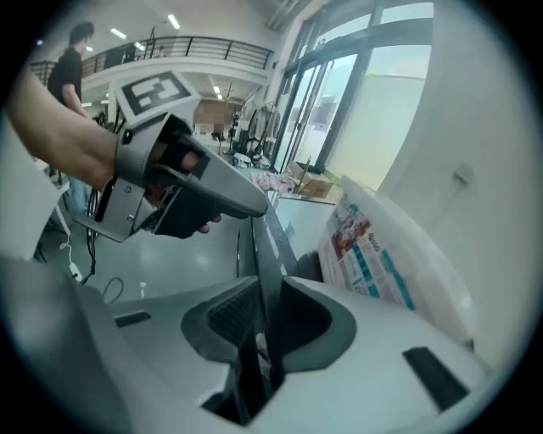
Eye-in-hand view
Is the separation between pixel column 210, row 166 and the camera under 40 mm?
Answer: no
Of pixel column 312, row 98 and pixel column 355, row 122, which lies nearer to the camera?
Answer: pixel column 355, row 122
For the log: distance between pixel column 260, row 113 and pixel column 292, row 189, in millimetres?
Answer: 2237
I'd like the distance from the camera to pixel column 334, row 118. Report lengths in millimetres.
Answer: 1245
Find the distance between pixel column 260, row 113 and the camera. Report lengths in millimetres.
Answer: 2278
Pixel column 292, row 189 or pixel column 250, row 201, which one's closer?
Answer: pixel column 250, row 201
What is the direct line distance between pixel column 250, row 201 and pixel column 210, row 166, in millimetres?
Answer: 46
Tell me how far it is between pixel column 355, row 122 and pixel column 334, row 118. Report lengths in millimetres.
Answer: 300
